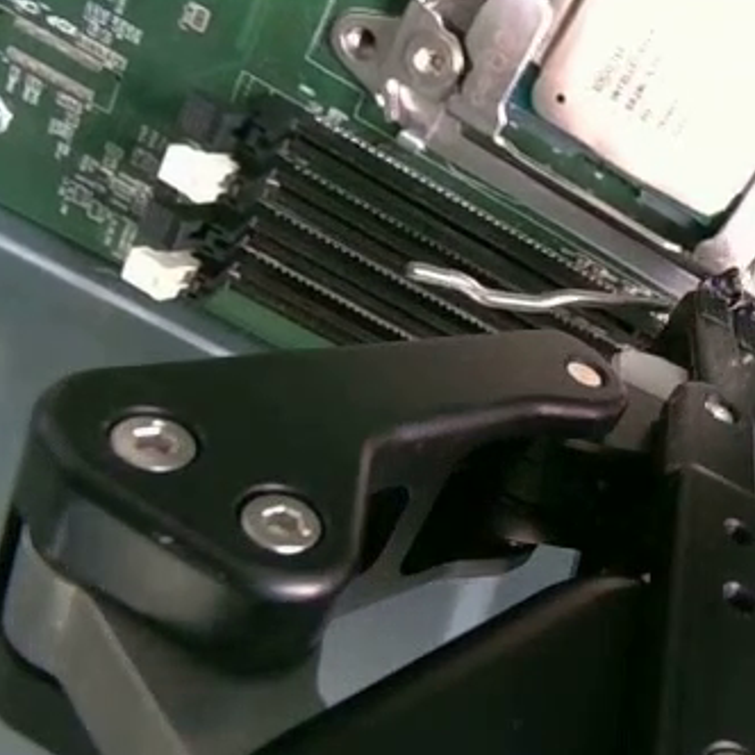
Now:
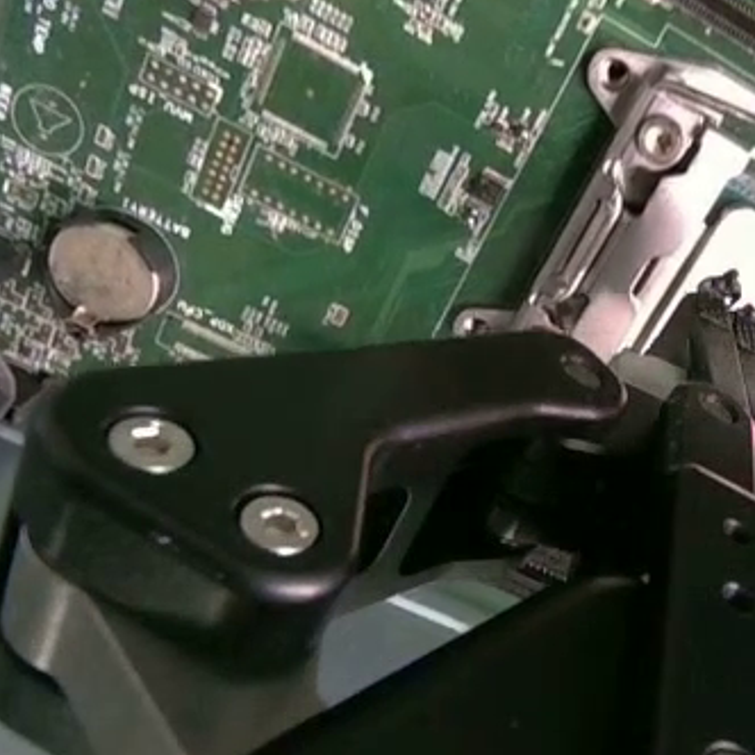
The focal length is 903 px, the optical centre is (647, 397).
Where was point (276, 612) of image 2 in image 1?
on the gripper
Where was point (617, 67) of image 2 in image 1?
out of view
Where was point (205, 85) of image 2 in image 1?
out of view
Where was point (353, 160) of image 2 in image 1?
out of view
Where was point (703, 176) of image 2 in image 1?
out of view
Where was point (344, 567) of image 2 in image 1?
on the gripper
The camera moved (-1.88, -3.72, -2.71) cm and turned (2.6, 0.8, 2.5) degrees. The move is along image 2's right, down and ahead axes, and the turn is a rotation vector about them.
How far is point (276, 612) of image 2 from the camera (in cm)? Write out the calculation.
Match in image 1: it moves with the camera, so can't triangulate
Depth by eye ≈ 6.7 cm
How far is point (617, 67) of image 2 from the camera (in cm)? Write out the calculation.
Match in image 1: out of view, so can't triangulate
Depth by eye ≈ 16.1 cm
